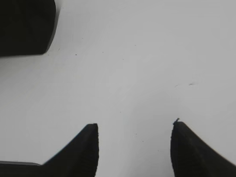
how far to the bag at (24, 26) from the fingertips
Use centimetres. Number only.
35.8

